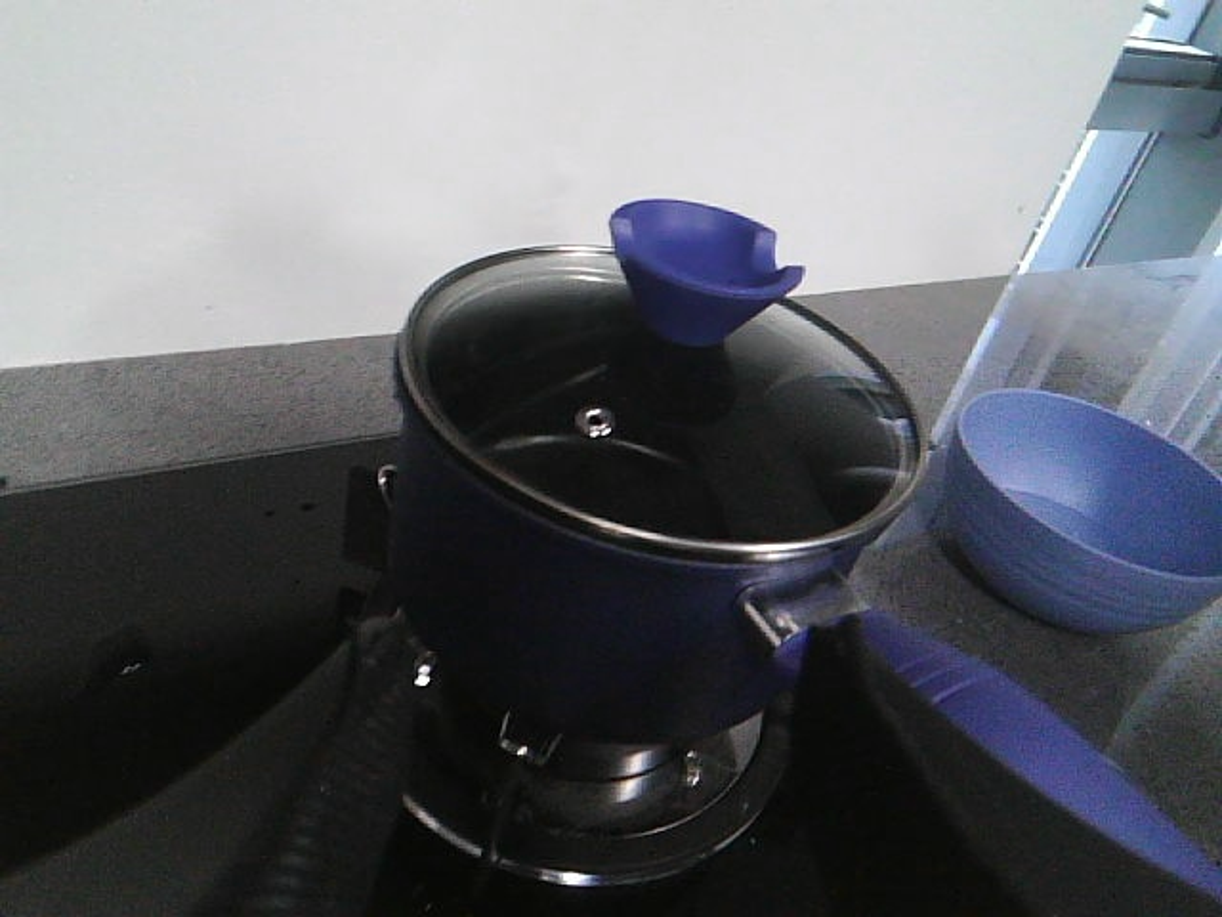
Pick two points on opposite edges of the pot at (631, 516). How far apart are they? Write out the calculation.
True size ≈ 13.3 cm
Edges: (399, 440), (847, 569)
Size in the image = sqrt((847 - 399)^2 + (569 - 440)^2) = 466 px
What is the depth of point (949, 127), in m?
0.703
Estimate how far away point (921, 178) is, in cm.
72.3
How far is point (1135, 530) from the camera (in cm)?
51.3
